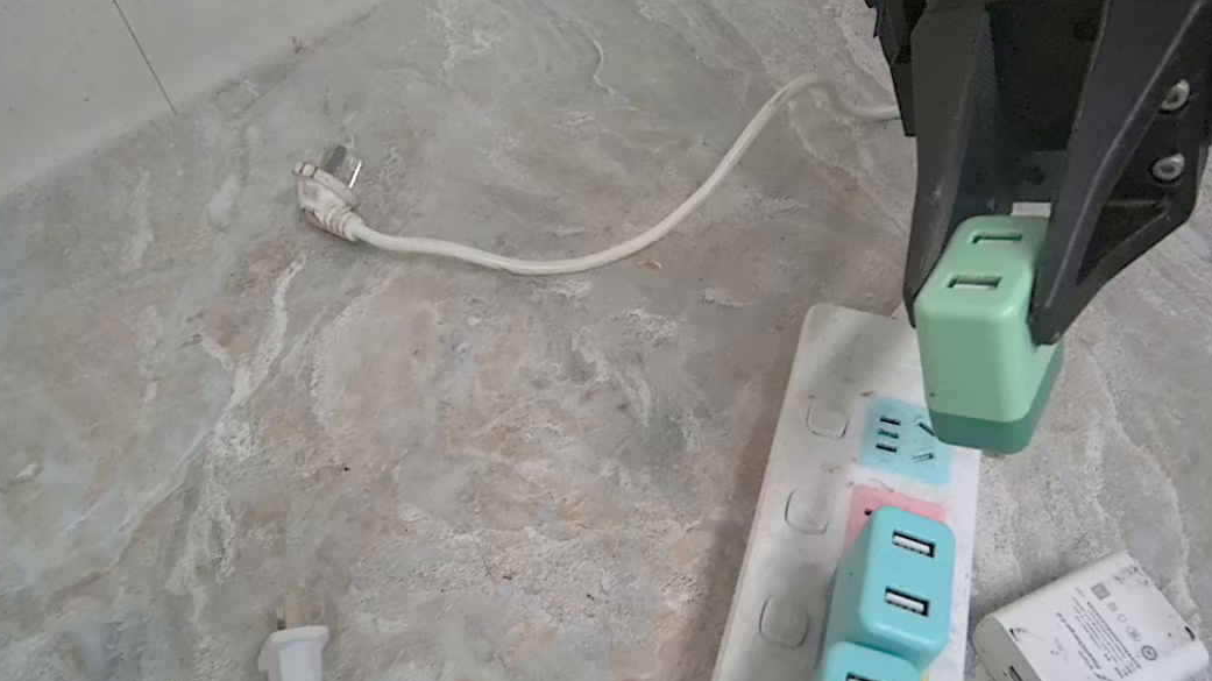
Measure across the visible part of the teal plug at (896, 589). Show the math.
Actual size ≈ 4.0 cm
Opposite edges: (877, 648), (921, 515)
Apparent size = √((921 - 877)² + (648 - 515)²) = 140 px
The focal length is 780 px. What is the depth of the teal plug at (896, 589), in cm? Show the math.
Depth = focal length × actual size / apparent size = 780 × 4.0 / 140 = 22.3 cm
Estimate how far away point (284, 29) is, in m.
0.517
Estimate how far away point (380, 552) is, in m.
0.300
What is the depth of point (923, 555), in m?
0.227
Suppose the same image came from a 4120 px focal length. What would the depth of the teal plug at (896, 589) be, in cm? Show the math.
Depth = focal length × actual size / apparent size = 4120 × 4.0 / 140 = 117.7 cm
